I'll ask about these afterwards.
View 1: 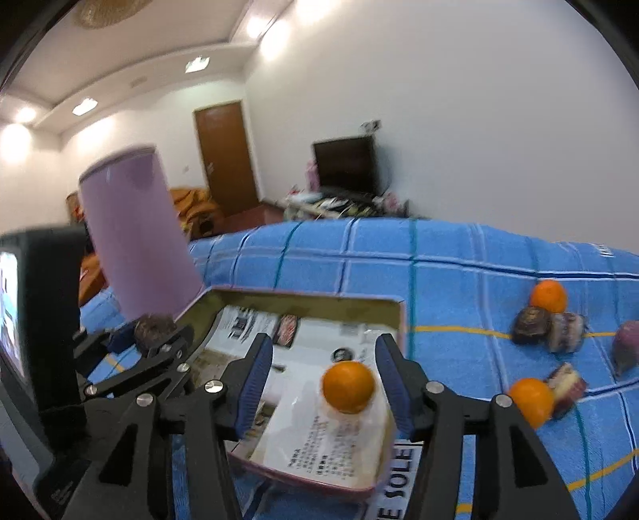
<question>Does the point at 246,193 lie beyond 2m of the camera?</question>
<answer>Yep.</answer>
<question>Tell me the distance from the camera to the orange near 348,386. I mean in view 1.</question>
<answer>0.148m.</answer>
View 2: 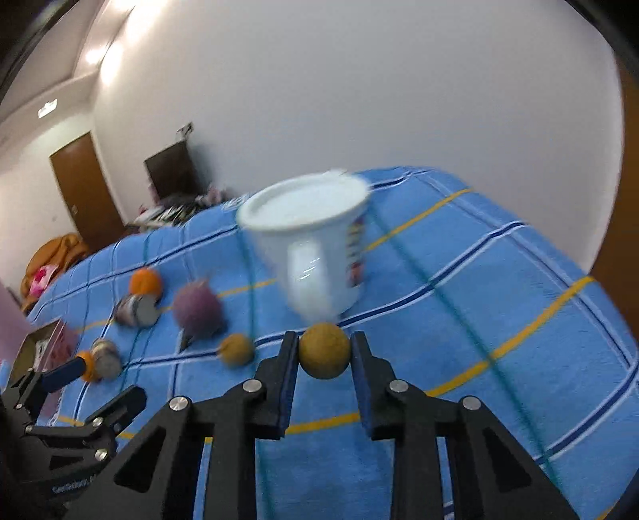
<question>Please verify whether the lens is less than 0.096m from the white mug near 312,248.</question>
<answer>Nope.</answer>
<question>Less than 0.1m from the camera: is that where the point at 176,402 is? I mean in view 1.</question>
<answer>Yep.</answer>
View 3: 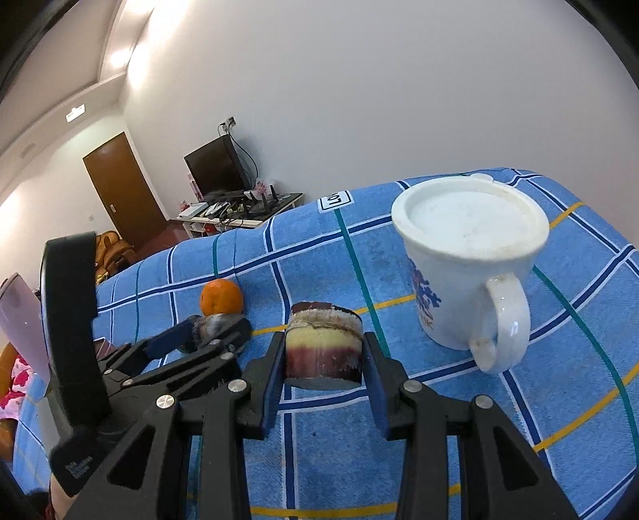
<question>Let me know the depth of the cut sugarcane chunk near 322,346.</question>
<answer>0.089m.</answer>
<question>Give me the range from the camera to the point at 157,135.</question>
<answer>2.135m.</answer>
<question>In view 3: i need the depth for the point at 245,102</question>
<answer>1.229m.</answer>
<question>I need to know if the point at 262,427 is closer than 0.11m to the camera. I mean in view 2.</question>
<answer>Yep.</answer>
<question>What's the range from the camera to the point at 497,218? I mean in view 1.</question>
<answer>1.025m.</answer>
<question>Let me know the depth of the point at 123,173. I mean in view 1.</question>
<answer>0.183m.</answer>
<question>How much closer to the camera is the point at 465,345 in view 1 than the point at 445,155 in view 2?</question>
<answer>0.639m.</answer>
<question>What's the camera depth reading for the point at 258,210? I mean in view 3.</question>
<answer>1.388m.</answer>
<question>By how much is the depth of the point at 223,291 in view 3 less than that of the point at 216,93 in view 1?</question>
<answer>2.836m.</answer>
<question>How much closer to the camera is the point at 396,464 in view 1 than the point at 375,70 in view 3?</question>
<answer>0.631m.</answer>
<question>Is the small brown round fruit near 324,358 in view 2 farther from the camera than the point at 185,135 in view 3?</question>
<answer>Nope.</answer>
